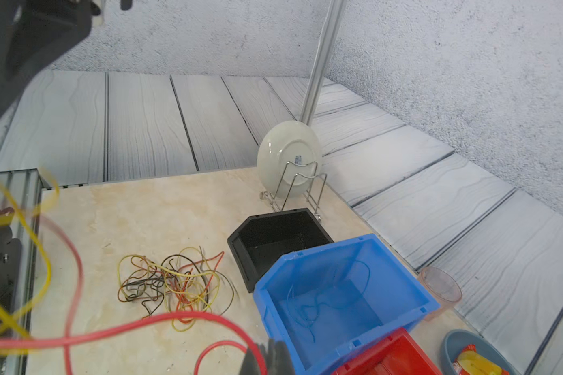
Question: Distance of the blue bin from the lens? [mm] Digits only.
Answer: 518

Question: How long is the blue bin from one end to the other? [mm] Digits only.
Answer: 241

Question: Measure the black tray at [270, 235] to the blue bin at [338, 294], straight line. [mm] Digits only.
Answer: 168

